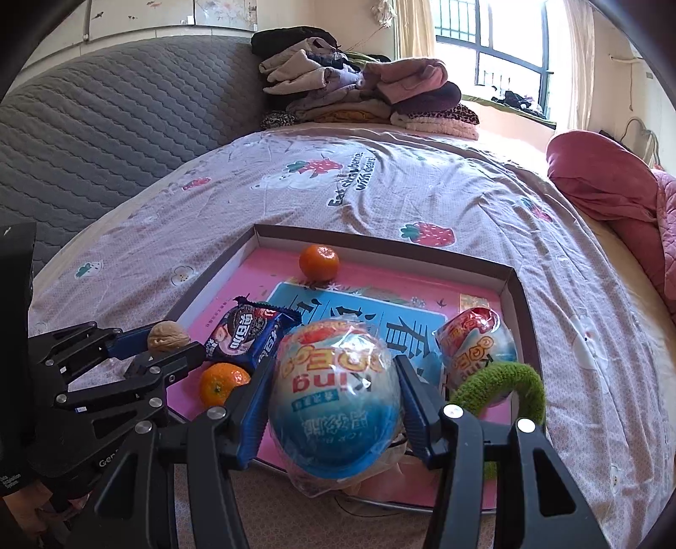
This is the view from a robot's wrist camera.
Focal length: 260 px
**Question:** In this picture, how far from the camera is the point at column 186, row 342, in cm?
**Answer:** 15.3 centimeters

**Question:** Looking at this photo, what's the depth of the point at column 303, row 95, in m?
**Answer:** 0.905 meters

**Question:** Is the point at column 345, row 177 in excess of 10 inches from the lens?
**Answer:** Yes

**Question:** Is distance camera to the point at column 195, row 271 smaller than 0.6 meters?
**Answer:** Yes

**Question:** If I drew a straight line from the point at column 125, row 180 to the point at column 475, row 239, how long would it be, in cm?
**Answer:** 85.0 centimeters

